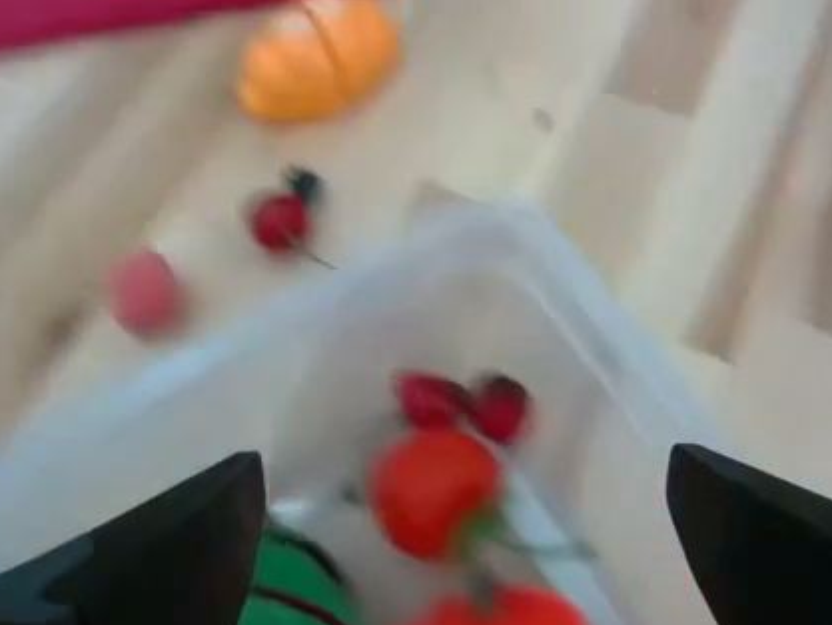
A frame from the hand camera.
How far to the left or right of where the gripper is pointing is the small red cherry seen at (x=501, y=398)? Use millimetres.
Answer: Right 20 mm.
How much more forward travel do the fingers need to be level with the small red cherry seen at (x=501, y=398)? Use millimetres.
Answer: 89 mm.
